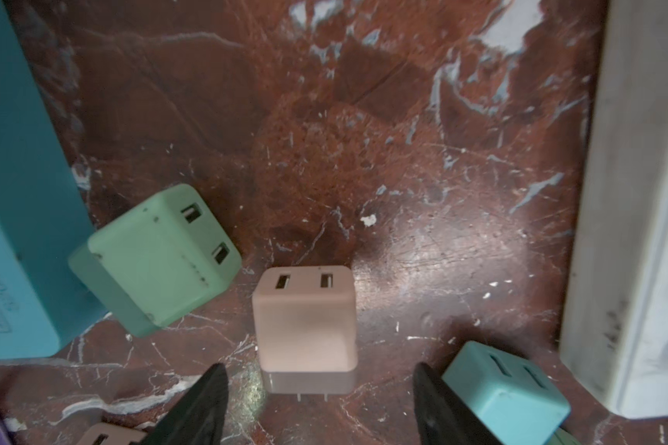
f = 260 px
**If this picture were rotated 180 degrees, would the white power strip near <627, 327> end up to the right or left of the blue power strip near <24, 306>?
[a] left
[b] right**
a

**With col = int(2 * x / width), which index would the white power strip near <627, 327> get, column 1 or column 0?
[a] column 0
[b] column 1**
b

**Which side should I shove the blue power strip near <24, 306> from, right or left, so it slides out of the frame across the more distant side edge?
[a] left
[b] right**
a

